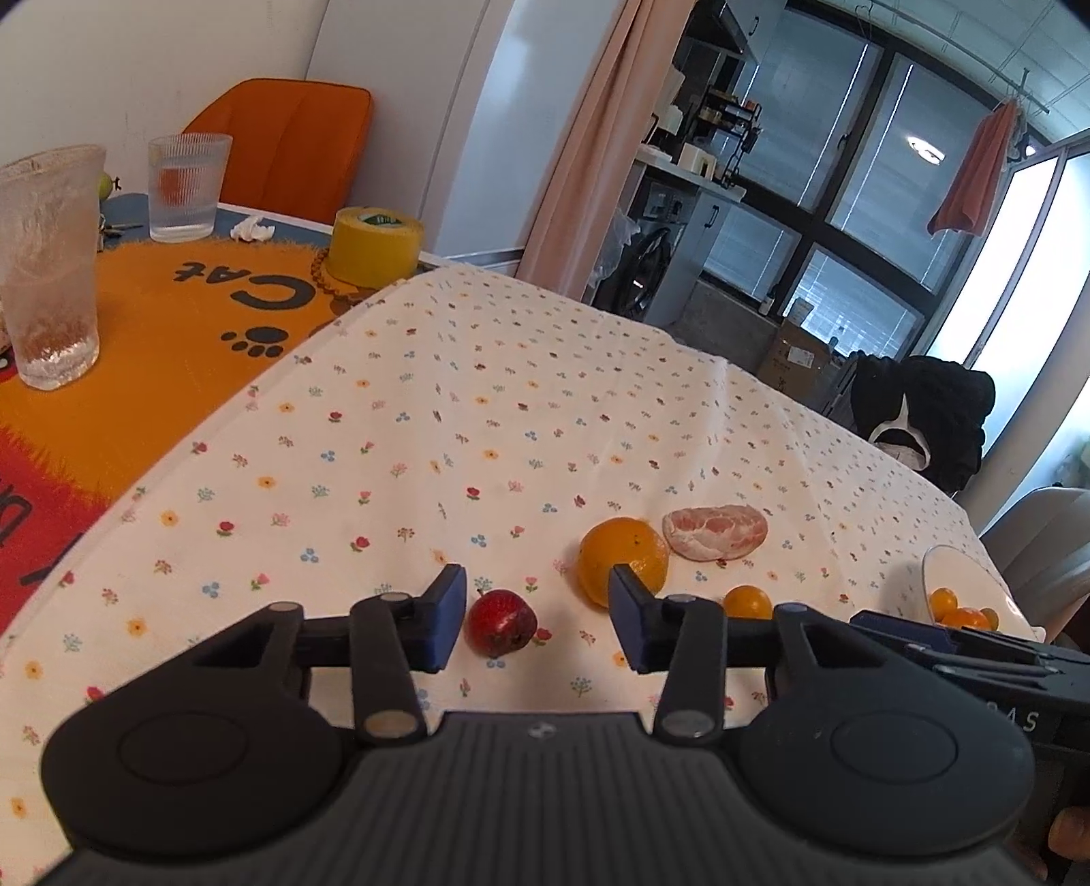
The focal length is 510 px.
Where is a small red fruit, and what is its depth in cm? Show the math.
Pixel: (501, 624)
Edge pixels: (470, 648), (526, 602)
Size in the image = sqrt((526 - 470)^2 + (648 - 602)^2) = 72 px
Physical size ≈ 2.6 cm
Distance = focal length * physical size / size in the image = 510 * 2.6 / 72 = 18.4 cm
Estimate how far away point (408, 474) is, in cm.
21.4
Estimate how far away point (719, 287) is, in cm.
263.6
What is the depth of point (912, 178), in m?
1.811
